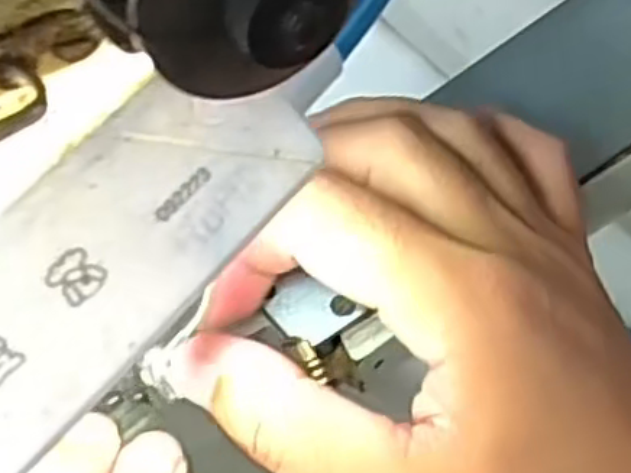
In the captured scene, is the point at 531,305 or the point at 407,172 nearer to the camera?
the point at 531,305

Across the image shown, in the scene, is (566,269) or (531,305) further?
(566,269)

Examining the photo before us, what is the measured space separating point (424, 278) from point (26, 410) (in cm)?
9.4

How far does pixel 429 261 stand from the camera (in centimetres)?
18.3

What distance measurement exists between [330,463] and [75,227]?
0.322ft

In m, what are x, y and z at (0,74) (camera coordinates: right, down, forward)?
(-0.035, -0.018, 0.110)

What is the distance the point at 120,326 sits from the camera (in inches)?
4.44

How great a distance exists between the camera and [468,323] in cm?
17.9

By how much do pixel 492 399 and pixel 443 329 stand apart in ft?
0.060

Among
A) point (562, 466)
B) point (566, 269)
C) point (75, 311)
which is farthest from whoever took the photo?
point (566, 269)

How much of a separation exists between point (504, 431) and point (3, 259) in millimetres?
108

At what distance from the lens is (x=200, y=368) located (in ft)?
0.670

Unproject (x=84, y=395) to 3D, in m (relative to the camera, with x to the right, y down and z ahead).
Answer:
(-0.027, 0.019, 0.111)

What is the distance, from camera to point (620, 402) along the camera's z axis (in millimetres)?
179

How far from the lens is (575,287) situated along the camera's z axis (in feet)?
0.652

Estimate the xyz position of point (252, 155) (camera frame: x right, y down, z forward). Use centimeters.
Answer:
(-0.8, -1.1, 12.0)

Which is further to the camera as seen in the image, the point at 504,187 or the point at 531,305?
the point at 504,187

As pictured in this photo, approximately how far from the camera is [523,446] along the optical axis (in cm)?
17.5

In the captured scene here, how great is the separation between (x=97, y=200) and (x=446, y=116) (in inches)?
5.14

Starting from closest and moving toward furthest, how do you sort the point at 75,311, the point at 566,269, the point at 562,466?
1. the point at 75,311
2. the point at 562,466
3. the point at 566,269

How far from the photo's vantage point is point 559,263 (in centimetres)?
20.4

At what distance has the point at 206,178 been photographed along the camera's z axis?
0.117 m
